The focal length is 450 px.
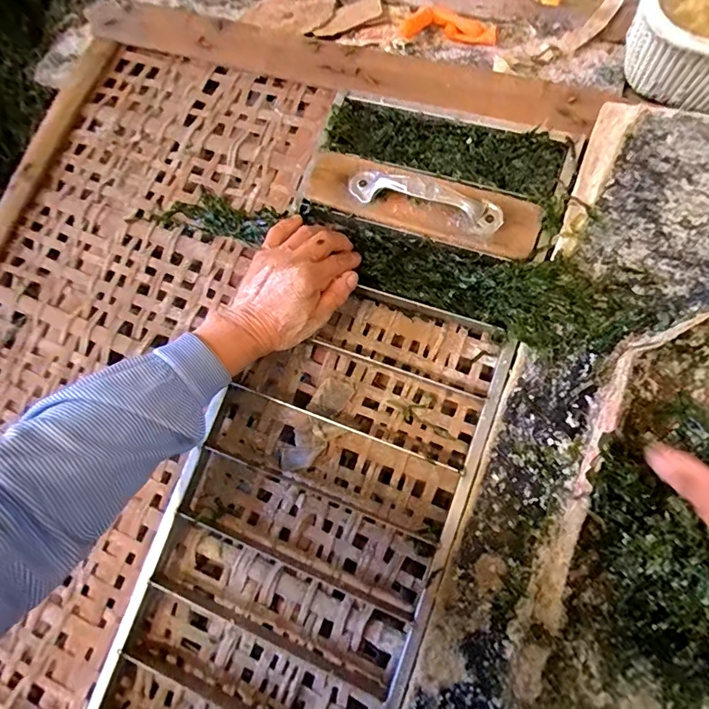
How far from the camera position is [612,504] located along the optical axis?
303 mm

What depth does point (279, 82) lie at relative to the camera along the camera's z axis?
0.529 m

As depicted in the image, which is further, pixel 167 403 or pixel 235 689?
pixel 235 689

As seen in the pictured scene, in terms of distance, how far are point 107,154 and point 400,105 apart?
1.114ft

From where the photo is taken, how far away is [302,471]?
16.51 inches

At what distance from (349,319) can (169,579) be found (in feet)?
0.971

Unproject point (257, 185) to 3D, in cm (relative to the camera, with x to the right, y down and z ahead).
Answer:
(-10.5, -18.2, 49.4)

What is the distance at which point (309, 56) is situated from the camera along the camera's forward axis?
0.526 m

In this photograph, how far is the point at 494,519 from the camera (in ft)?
1.142

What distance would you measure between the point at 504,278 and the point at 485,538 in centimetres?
21.9

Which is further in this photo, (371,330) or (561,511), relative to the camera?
(371,330)

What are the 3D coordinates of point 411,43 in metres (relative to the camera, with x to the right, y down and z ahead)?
(0.069, -0.375, 0.552)

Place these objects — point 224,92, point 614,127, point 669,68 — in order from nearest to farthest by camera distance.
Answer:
point 614,127 → point 669,68 → point 224,92

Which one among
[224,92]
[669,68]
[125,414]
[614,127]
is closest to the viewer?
[125,414]

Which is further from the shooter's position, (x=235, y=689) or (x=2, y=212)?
(x=2, y=212)

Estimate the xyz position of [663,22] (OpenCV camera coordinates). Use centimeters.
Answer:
(26.2, -28.1, 38.3)

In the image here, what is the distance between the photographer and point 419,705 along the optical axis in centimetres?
33.1

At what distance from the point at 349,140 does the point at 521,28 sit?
0.289 metres

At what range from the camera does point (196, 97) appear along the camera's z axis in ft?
1.741

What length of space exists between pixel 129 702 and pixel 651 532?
0.466 metres

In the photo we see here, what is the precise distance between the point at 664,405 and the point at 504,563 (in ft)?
0.558

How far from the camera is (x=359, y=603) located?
1.263ft

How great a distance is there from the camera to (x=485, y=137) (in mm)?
441
